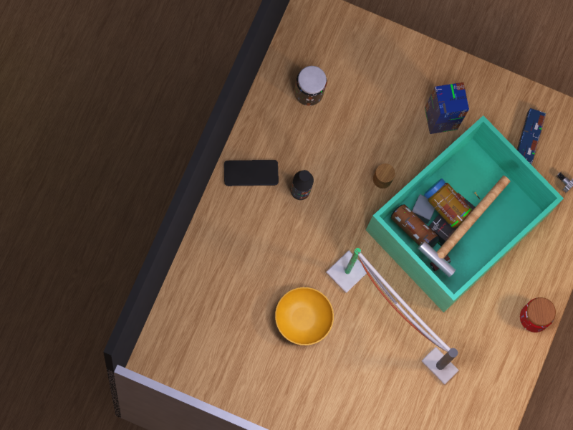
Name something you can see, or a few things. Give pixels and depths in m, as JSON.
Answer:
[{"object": "box", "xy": [531, 134], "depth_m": 4.900}, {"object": "bowl", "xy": [304, 316], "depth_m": 4.781}]

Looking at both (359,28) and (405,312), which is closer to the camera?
(405,312)

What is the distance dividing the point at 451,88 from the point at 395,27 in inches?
12.83

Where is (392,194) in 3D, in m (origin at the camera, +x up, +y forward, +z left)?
(0.054, 4.877, -0.284)

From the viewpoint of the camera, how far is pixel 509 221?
487.8cm

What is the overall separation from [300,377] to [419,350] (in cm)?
32.1

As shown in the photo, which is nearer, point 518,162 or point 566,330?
point 518,162

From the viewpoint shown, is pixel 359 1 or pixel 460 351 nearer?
pixel 460 351

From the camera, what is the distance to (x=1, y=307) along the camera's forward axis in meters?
5.41

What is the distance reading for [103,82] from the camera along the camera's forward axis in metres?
5.59

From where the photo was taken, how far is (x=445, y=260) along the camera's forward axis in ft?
15.43

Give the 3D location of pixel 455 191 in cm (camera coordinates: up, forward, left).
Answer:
(6.0, 474.6, -43.8)

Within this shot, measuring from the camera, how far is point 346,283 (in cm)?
479.8

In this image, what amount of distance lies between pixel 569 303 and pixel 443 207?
96.1 cm

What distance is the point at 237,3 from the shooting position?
5.67 metres

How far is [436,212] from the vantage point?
487.1cm

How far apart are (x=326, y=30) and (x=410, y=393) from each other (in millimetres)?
1010

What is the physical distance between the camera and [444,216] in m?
4.75
